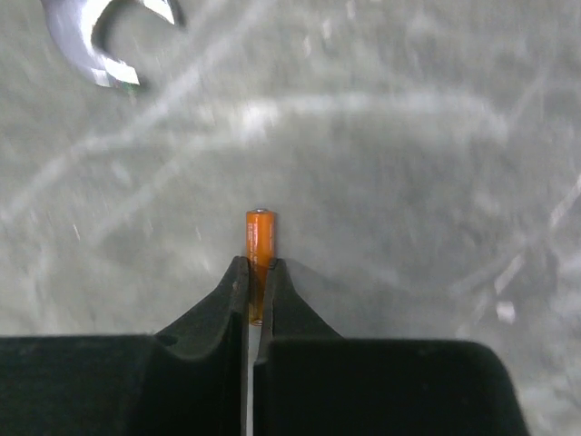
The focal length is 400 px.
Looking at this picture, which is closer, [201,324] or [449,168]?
[201,324]

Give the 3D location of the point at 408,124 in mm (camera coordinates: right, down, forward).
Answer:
(43, -34, 145)

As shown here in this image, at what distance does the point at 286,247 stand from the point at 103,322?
8.2cm

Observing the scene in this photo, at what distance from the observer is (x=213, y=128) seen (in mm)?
146

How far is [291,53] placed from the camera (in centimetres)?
14.1

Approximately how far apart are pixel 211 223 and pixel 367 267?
62mm

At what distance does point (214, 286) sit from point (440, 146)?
0.330ft

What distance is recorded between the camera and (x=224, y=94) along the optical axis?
5.67 inches

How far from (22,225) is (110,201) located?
0.039 m

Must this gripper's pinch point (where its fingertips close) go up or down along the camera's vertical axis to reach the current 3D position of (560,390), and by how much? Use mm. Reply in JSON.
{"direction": "down", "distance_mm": 50}

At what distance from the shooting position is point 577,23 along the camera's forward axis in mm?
138

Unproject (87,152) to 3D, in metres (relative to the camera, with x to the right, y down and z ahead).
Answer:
(-0.078, -0.025, 0.148)

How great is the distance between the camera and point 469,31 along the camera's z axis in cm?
13.9

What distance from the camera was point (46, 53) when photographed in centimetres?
14.3

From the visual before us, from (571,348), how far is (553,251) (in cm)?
4.0

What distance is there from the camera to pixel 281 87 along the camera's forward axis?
0.470 ft

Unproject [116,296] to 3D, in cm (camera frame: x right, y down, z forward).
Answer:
(-7.1, 3.2, 15.7)

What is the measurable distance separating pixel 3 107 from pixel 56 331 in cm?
9.2

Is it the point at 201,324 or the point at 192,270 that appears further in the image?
the point at 192,270

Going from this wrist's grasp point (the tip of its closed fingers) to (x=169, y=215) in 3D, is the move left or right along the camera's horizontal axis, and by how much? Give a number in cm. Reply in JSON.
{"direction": "left", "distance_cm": 3.6}

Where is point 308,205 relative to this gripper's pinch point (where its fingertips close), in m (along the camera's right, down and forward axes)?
(0.018, -0.023, 0.001)

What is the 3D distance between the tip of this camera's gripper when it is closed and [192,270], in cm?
2.8

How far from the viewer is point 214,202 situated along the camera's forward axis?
0.493 ft

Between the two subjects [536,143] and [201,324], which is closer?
[201,324]

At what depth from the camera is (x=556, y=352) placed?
0.514 ft
